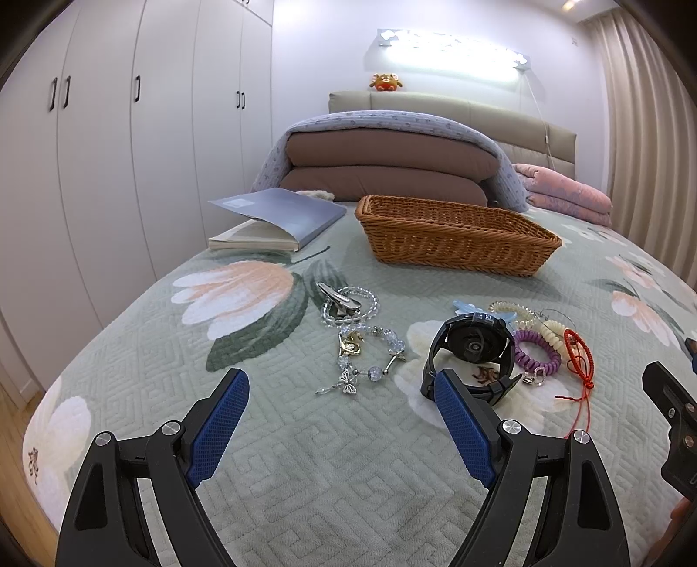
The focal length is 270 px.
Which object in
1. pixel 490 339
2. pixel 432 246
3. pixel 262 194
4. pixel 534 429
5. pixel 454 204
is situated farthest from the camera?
pixel 262 194

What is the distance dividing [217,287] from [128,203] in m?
0.90

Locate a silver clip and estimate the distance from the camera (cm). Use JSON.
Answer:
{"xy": [337, 297], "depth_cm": 25.3}

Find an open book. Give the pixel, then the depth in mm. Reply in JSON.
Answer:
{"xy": [278, 222], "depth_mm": 386}

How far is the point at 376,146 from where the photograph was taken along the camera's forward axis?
0.65 m

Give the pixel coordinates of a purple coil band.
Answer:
[536, 353]

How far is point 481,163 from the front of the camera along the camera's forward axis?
641 mm

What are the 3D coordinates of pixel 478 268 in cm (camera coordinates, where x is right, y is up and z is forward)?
(17.7, 4.0, 32.1)

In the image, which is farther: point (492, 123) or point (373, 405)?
point (492, 123)

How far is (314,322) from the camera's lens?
23.5 centimetres

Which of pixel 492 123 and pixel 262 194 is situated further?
pixel 492 123

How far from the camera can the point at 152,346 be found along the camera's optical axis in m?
0.20

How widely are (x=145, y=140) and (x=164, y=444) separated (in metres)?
1.23

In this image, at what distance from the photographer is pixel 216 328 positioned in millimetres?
224

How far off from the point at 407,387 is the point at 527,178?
151.0 centimetres

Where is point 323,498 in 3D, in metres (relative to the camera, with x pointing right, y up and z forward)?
(-0.010, -0.098, 0.106)

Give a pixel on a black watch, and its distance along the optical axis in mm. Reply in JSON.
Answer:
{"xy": [472, 353], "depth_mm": 179}

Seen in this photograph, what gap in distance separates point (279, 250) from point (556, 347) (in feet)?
1.21

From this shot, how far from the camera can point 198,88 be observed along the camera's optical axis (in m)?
0.91

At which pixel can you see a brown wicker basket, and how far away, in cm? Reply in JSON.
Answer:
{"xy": [452, 238], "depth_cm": 29.3}

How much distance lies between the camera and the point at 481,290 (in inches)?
10.98

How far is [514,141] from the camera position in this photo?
1.34 metres
